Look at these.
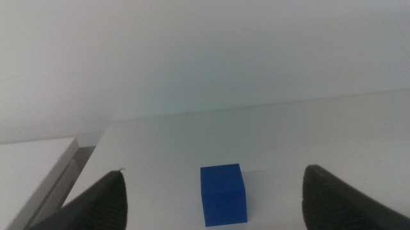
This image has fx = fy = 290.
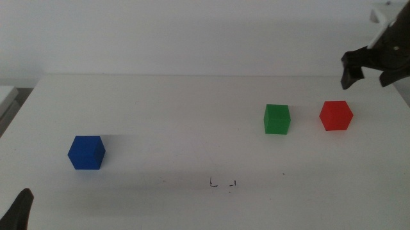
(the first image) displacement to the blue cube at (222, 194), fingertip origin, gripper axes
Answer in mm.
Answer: right 15 mm / down 128 mm / forward 163 mm
